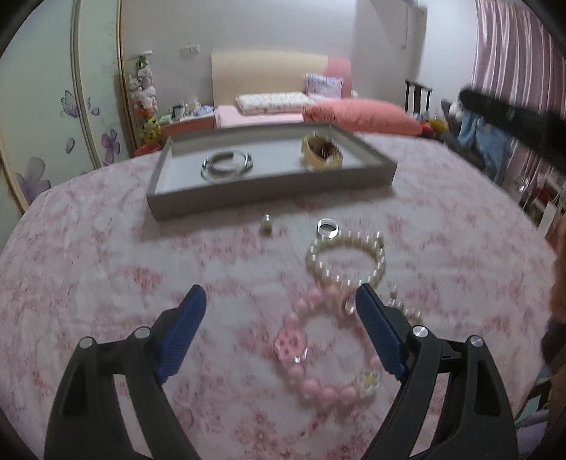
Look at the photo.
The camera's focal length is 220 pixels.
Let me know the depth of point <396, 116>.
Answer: about 113.0 centimeters
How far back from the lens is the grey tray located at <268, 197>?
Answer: about 24.7 centimeters
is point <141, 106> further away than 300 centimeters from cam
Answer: no
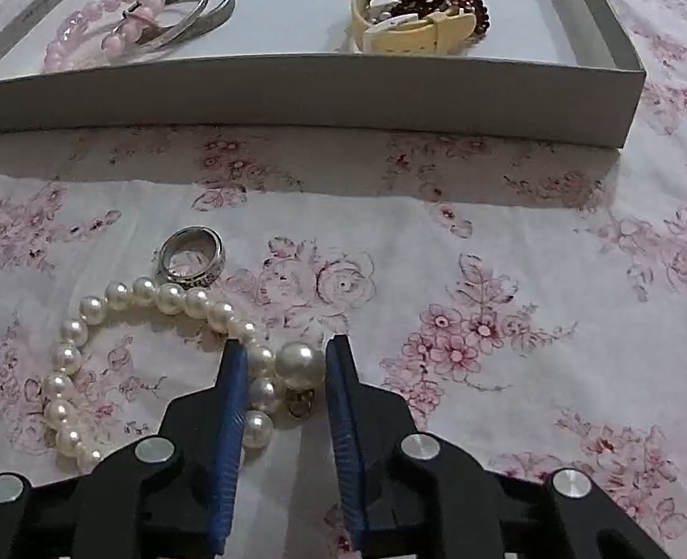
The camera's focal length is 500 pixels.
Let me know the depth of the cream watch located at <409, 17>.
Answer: about 18.1 centimeters
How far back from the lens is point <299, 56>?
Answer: about 15.3 centimeters
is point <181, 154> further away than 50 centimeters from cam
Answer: no
